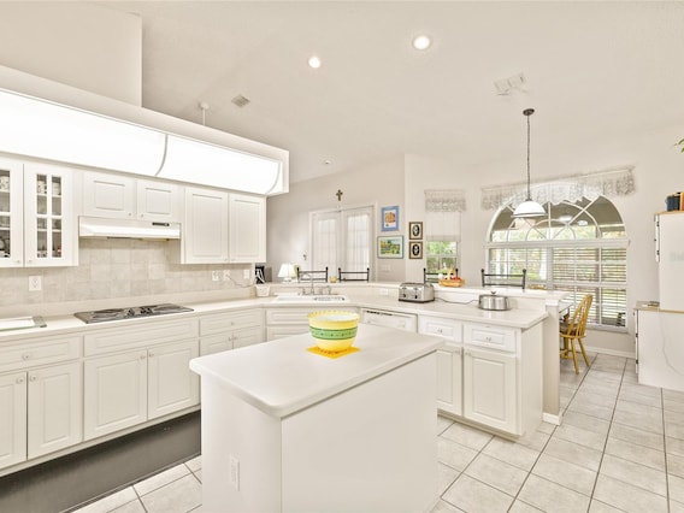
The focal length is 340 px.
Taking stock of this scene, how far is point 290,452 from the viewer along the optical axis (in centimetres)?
114

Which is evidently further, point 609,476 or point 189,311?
point 189,311

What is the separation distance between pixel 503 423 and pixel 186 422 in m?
2.49

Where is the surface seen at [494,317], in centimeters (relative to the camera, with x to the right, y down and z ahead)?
(116, 47, 266)

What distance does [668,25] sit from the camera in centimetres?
252

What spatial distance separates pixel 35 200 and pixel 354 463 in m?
2.72

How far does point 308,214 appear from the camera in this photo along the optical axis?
22.4ft

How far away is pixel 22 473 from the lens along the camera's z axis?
6.72 ft

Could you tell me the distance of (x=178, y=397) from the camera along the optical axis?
2724 millimetres

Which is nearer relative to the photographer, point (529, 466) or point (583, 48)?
point (529, 466)

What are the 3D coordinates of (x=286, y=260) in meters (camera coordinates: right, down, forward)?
(-1.25, 0.10, 7.40)

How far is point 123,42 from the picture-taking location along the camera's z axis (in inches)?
90.1

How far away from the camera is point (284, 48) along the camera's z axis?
2.67 meters

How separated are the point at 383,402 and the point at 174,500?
1.39 m

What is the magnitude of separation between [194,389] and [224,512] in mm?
1676

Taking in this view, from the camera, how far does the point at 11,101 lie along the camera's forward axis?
5.11 ft

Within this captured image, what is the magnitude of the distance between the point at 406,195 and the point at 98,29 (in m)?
4.06

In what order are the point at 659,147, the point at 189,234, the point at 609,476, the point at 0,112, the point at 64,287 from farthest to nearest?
1. the point at 659,147
2. the point at 189,234
3. the point at 64,287
4. the point at 609,476
5. the point at 0,112

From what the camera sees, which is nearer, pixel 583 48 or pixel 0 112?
pixel 0 112

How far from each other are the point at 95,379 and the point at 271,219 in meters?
5.78

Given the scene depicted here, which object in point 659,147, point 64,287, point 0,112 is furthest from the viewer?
point 659,147

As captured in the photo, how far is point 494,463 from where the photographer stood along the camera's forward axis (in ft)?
7.52

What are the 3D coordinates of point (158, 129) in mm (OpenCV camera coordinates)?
(-1116, -768, 2005)
